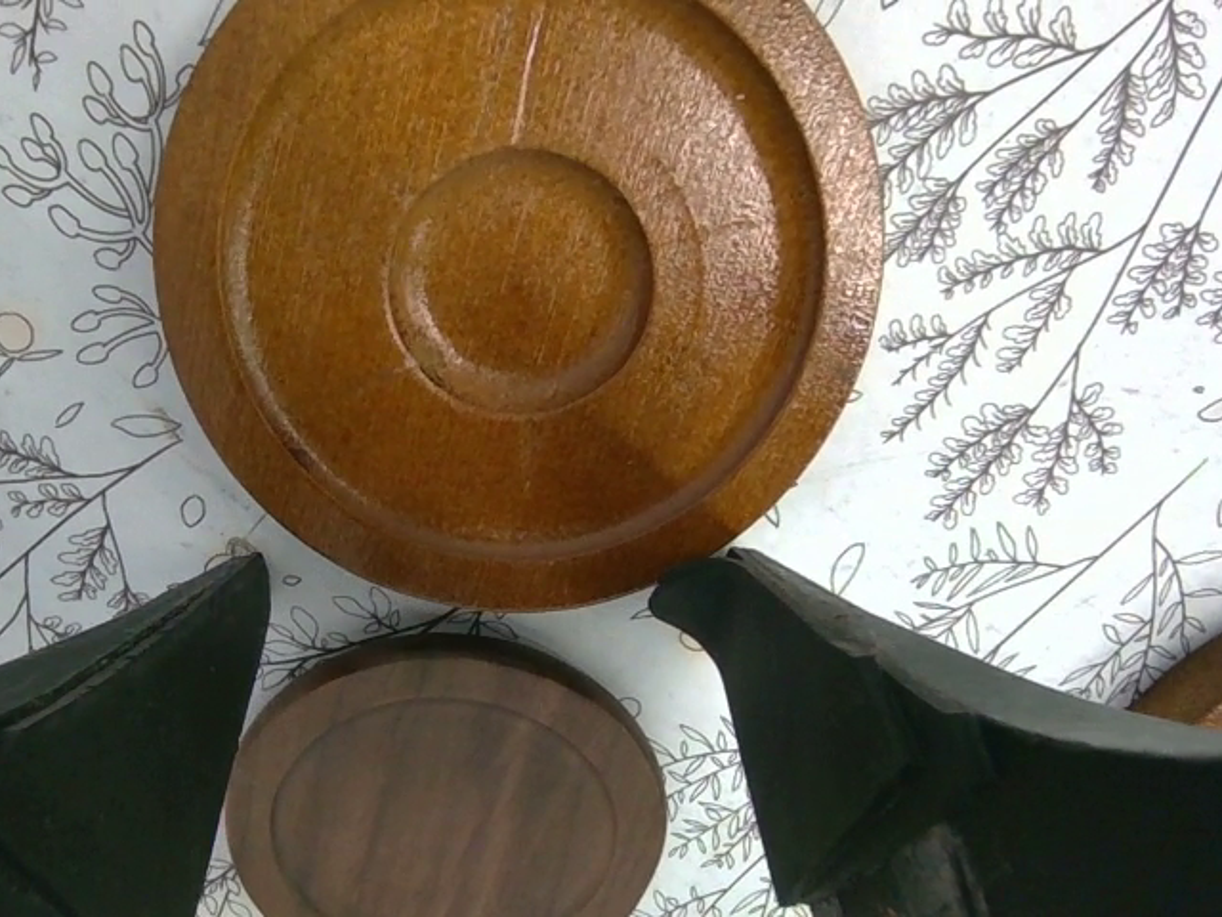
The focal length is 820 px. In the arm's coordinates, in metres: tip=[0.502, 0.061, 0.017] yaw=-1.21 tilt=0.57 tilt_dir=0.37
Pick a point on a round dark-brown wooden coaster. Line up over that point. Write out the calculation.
Round dark-brown wooden coaster: pixel (520, 209)
Where the gripper would land: (492, 570)
Error right in the image ≈ 0.003 m
Error up in the image ≈ 0.063 m
Image right, in the arm's axes = (cos(yaw), sin(yaw)) = (cos(-1.21), sin(-1.21)) = (0.353, -0.936)
Image up, in the arm's axes = (-sin(yaw), cos(yaw)) = (0.936, 0.353)
Move = error right · image right + error up · image up = 0.003 · (0.353, -0.936) + 0.063 · (0.936, 0.353) = (0.060, 0.019) m
New position = tip + move = (0.502, 0.061) + (0.060, 0.019) = (0.562, 0.080) m
Distance to move = √(0.060² + 0.019²) = 0.063 m
Lined up already (within 0.02 m)? 0.063 ≥ 0.02, so no
